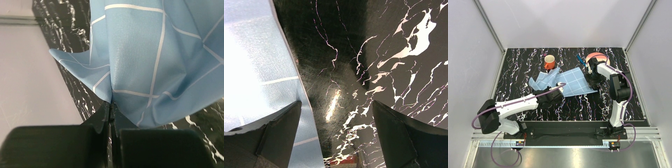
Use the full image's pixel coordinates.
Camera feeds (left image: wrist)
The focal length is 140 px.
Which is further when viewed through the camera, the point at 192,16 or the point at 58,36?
the point at 58,36

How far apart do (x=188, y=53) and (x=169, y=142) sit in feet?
0.532

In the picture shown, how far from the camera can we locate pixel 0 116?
1.453 feet

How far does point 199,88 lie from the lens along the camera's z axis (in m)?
0.161

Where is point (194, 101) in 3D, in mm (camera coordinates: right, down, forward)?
(98, 19, 163)

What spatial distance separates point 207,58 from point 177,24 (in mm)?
53

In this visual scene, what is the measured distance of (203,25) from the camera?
159 mm

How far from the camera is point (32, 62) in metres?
0.566

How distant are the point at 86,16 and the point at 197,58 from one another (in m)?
0.278

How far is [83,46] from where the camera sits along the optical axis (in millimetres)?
385

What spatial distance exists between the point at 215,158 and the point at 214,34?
0.587 ft

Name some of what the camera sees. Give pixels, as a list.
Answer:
- blue checked mat (147, 63)

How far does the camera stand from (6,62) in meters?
0.514

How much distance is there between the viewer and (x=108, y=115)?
98 mm

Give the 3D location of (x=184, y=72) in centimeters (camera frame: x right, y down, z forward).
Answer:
(8.7, -1.5, 16.5)

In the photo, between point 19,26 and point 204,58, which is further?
point 19,26

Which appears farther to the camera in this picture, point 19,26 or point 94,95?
point 19,26

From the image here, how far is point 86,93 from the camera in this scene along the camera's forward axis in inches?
17.31
